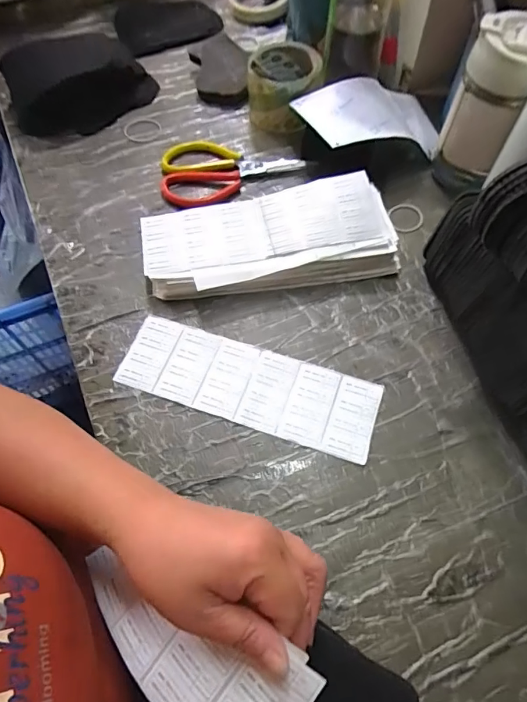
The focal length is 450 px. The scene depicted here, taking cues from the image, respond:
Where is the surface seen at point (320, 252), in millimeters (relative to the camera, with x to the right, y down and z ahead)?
(59, -100, 483)

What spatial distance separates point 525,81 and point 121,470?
0.50m

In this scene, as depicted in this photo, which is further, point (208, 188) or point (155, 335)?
point (208, 188)

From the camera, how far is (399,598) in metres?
0.35

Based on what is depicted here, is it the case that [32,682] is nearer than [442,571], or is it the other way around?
[32,682]

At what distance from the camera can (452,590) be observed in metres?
0.35

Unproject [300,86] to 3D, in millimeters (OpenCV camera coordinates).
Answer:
(44, -318, 581)

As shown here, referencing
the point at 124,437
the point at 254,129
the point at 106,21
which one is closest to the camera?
the point at 124,437

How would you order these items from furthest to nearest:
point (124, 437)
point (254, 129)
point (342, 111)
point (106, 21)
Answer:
1. point (106, 21)
2. point (254, 129)
3. point (342, 111)
4. point (124, 437)

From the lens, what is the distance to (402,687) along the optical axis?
0.32 meters

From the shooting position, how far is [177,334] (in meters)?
0.47

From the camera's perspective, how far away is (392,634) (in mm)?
335

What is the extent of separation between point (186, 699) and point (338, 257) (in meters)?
0.40

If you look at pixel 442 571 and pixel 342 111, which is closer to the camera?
pixel 442 571

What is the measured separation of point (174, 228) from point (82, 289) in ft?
0.40

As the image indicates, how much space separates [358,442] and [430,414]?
7.7cm

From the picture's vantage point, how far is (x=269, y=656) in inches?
8.80

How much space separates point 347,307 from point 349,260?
4.9cm

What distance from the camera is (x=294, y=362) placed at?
1.492 ft

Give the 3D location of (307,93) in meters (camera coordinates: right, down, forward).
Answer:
(0.052, -0.309, 0.579)

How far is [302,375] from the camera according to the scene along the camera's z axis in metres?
0.45

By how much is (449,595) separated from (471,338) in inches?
9.42

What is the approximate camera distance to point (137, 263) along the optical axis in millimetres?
516
